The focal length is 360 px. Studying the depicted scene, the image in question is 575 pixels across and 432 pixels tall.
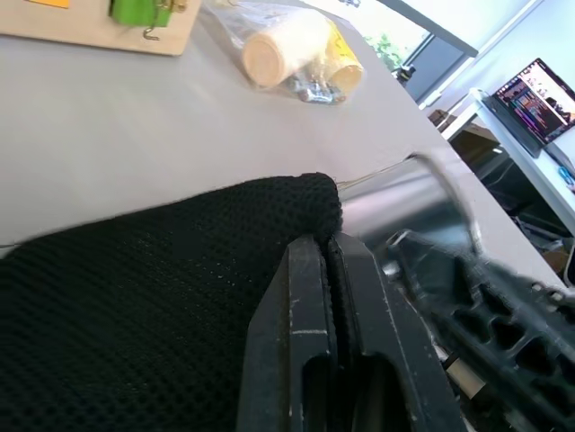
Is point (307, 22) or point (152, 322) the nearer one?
point (152, 322)

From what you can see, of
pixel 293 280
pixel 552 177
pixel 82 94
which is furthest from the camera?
pixel 552 177

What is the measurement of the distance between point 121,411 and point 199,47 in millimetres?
310

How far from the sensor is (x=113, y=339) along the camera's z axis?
0.337 ft

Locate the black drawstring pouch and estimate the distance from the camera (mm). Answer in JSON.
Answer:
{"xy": [154, 298], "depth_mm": 107}

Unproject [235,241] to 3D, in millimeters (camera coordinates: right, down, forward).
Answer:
(-15, 7, 106)

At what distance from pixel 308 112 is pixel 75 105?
0.719 feet

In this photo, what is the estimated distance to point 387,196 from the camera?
0.453 ft

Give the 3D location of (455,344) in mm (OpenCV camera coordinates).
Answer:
(50, 38, 105)

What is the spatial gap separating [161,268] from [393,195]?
8.9 centimetres

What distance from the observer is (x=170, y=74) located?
27.4 cm

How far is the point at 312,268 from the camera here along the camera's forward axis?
7.3cm

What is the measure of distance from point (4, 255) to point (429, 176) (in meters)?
0.17

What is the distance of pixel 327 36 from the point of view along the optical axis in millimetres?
361

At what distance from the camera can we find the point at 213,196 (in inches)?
5.08

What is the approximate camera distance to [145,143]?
0.22 m

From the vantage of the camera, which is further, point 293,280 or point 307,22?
point 307,22

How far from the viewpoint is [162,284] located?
109 mm
